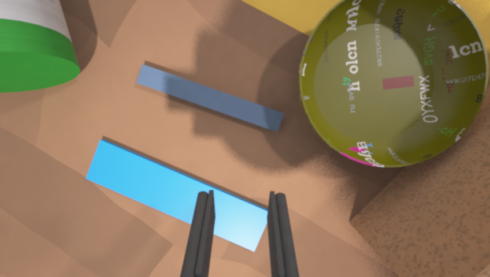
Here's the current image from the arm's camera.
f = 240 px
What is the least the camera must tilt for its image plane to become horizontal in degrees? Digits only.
5
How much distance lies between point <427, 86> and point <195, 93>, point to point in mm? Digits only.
139
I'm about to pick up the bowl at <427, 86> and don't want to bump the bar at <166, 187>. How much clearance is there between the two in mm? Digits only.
57
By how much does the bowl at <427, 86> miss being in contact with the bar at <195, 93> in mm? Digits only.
15
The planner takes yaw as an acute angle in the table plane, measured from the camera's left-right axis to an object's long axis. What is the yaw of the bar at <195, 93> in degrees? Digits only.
19
